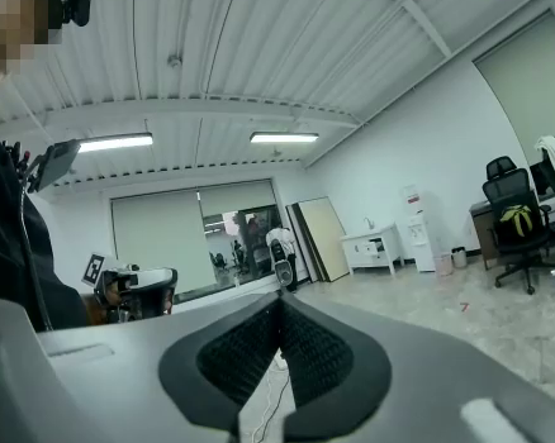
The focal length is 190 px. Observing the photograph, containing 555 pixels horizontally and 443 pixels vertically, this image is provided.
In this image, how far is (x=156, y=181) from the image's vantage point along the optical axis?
3390 mm

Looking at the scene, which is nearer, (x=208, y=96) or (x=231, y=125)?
(x=208, y=96)

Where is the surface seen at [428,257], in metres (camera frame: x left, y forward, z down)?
(-2.249, 2.404, 0.590)

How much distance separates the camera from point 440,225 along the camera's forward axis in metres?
2.507

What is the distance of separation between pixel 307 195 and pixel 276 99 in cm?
292.1

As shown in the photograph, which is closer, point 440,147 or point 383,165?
point 440,147

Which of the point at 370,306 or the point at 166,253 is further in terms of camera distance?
the point at 166,253

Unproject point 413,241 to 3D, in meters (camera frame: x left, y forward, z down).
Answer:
(-2.104, 2.593, 0.346)

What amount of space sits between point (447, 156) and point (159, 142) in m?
4.385

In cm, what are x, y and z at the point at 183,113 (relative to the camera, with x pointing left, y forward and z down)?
(108.5, 184.1, -120.6)

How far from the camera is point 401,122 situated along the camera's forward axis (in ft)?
8.687

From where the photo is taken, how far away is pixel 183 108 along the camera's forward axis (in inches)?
71.83

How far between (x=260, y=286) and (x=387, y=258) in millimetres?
2574

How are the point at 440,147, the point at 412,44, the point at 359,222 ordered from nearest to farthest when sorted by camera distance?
1. the point at 412,44
2. the point at 440,147
3. the point at 359,222

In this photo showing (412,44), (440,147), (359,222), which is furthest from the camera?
(359,222)

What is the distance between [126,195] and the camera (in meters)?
3.221

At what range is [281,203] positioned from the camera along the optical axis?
459.1 centimetres

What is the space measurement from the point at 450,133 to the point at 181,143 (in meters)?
4.160

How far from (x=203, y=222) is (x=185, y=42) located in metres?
3.262

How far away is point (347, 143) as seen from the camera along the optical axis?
378.4 centimetres

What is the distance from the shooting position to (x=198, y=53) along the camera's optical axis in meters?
1.327

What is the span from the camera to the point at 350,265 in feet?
12.586

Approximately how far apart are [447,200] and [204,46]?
3706 mm
